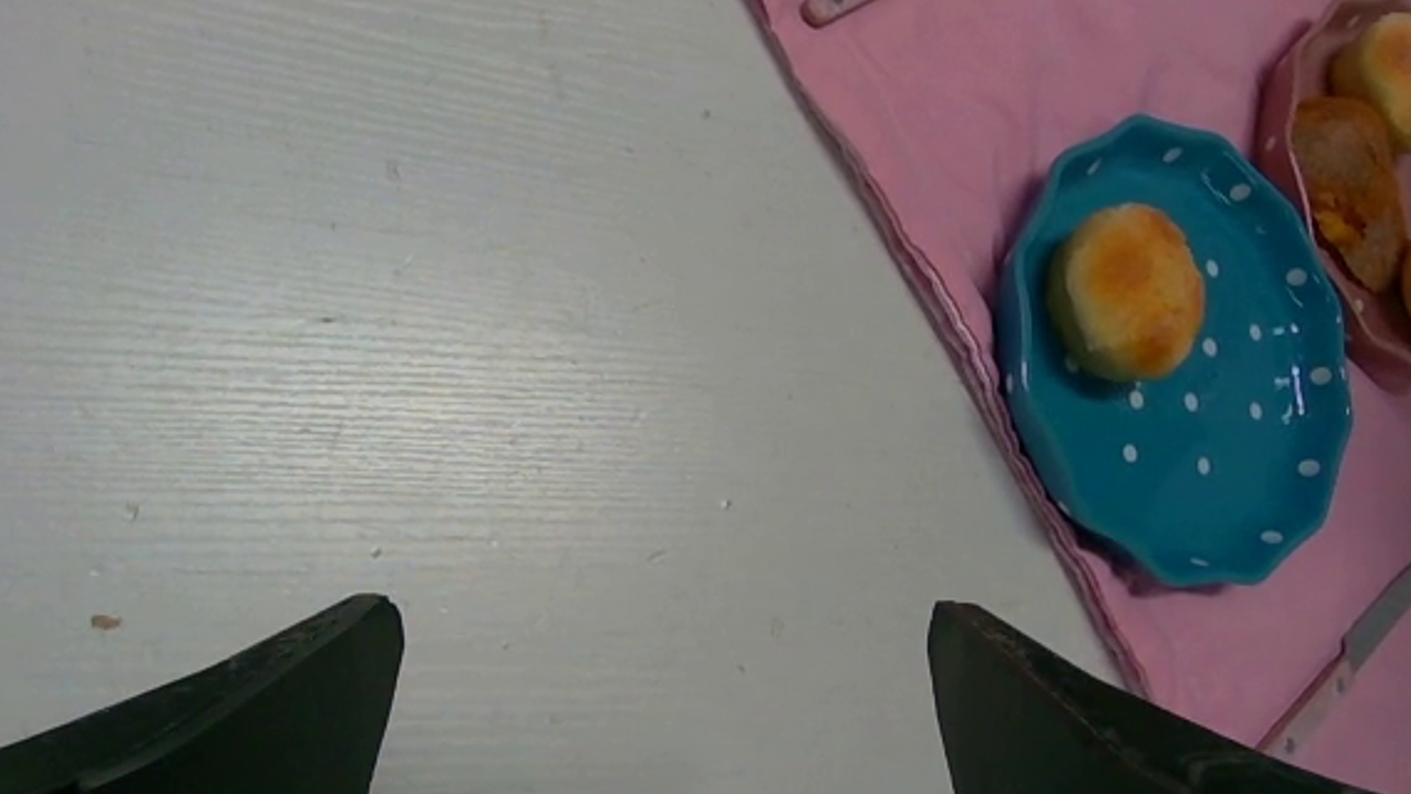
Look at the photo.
Please work out how wide the golden bun at (1124,296) is. Measure in mm. A rough figure will do. Just the number.
Answer: 58
What's the range from the camera to the mauve plate at (1399,358), in mm? A rough figure will do. Just the number.
Answer: 459
Estimate how far from the lens the golden bun at (1124,296) is. Measure in mm. A rough figure will do. Just the number.
Answer: 358
Report the depth value at the teal plate at (1201,470). Measure in mm. A rough figure will do. Just the number.
Answer: 414
